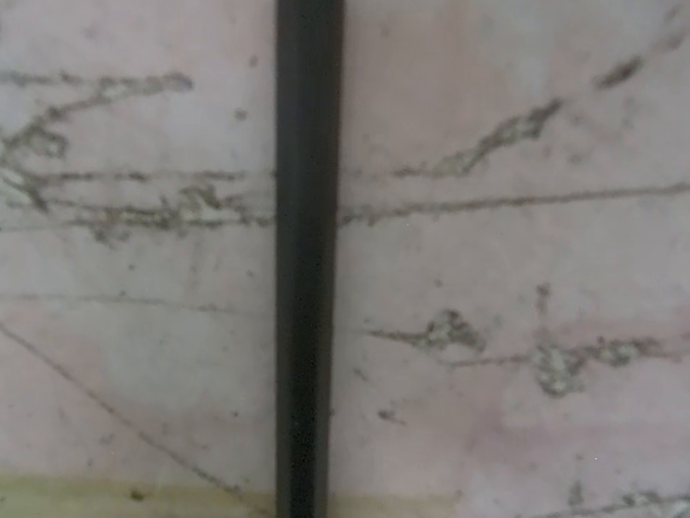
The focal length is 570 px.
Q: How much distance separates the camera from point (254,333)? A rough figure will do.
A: 8 centimetres
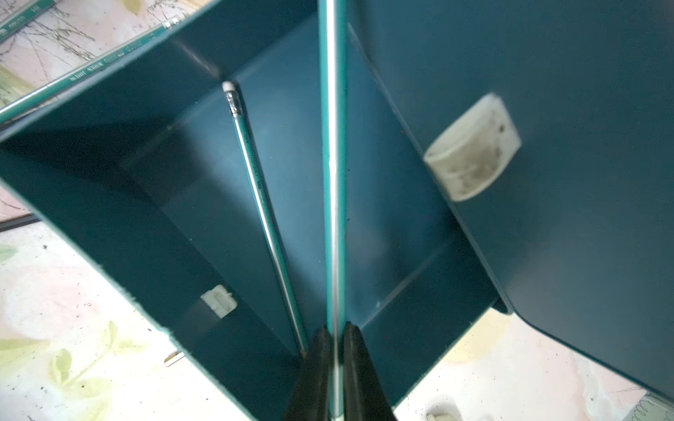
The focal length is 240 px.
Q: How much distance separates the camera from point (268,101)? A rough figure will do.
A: 15 centimetres
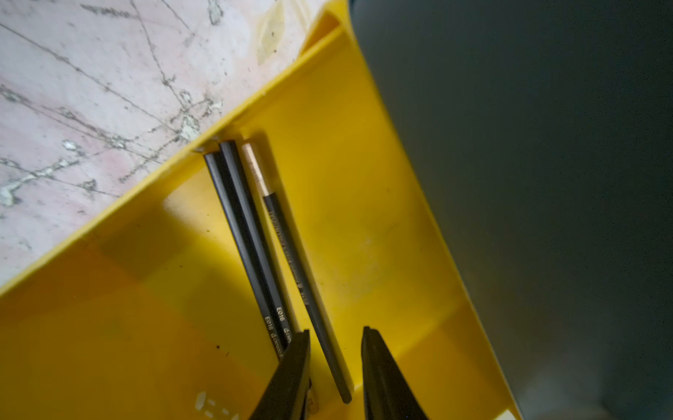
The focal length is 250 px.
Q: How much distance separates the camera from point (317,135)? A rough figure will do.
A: 12 centimetres
